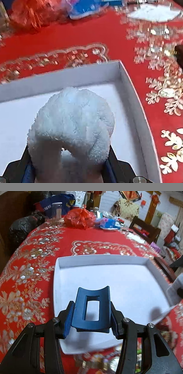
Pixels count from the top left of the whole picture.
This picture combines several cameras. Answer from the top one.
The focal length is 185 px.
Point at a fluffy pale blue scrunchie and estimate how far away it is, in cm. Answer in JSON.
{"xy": [72, 144], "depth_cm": 8.5}
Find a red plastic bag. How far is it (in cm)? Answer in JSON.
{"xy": [38, 8], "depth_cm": 56.7}
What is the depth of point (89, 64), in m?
0.35
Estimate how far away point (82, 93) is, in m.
0.10
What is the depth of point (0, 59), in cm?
48.8
